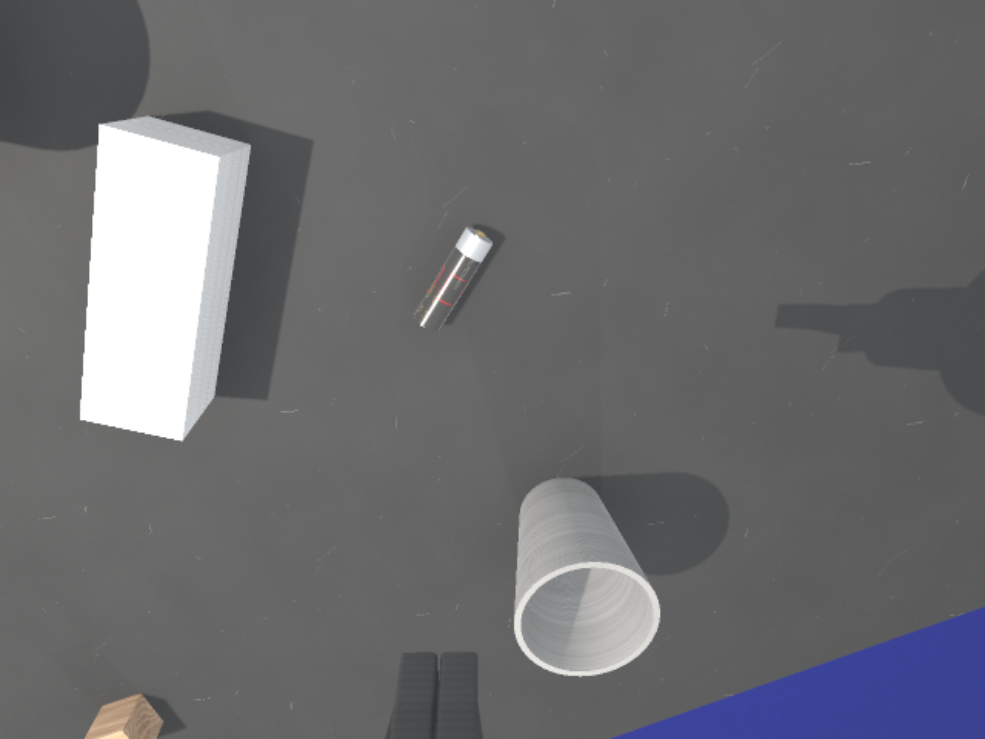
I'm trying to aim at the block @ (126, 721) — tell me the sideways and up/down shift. 203 mm to the left and 250 mm down.
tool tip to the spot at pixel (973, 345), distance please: About 354 mm from the spot at pixel (973, 345).
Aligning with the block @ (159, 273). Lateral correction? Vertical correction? 122 mm to the left and 27 mm up in the end effector's frame.
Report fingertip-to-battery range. Looks like 210 mm.
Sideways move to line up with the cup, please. 58 mm to the right or so.
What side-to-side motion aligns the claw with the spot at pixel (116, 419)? Approximately 153 mm to the left.
